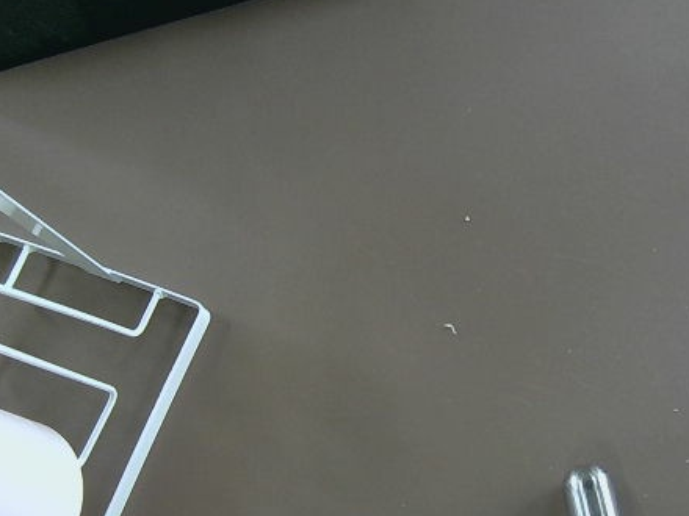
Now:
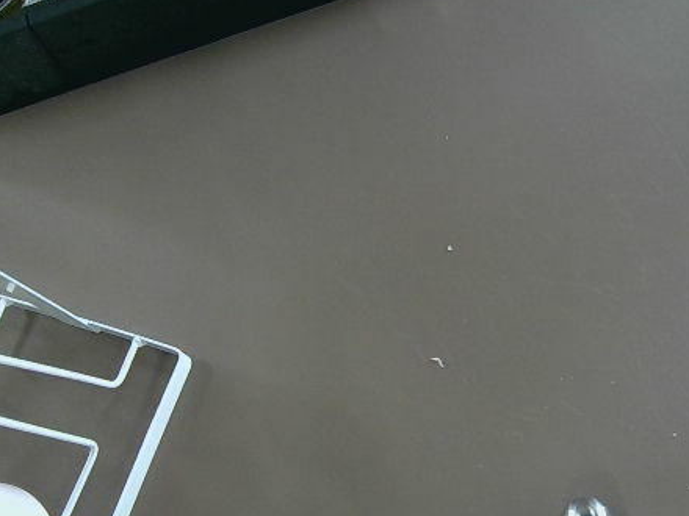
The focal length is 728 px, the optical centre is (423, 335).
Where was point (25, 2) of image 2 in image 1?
out of view
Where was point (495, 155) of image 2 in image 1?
[516, 130]
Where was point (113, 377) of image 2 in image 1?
[134, 326]
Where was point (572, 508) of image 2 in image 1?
[574, 475]
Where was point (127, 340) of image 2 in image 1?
[148, 291]
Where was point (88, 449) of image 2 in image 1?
[107, 394]
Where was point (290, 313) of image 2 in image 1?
[309, 273]
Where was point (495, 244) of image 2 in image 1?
[512, 217]
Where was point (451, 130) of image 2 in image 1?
[474, 103]
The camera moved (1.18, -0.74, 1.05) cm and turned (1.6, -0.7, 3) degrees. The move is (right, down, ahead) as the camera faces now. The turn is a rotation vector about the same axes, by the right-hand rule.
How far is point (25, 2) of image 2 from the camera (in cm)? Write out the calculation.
In image 1: out of view, so can't triangulate
Depth ≈ 41.7 cm
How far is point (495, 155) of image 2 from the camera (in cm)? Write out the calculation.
In image 1: (516, 130)
Lens distortion: small
Corrected for the turn = (516, 130) rotated by (-1.6, 0.7, -3) degrees = (514, 147)
Shift in x = 514 - 495 = 19 px
Pixels from centre = 514 - 423 = 91 px
Depth = (focal length × move right - pixels from centre × move ahead) / shift = (728 × 1.18 - 91 × 1.05) / 19 = (859.04 - 95.55) / 19 = 763.49 / 19 = 40.2 cm
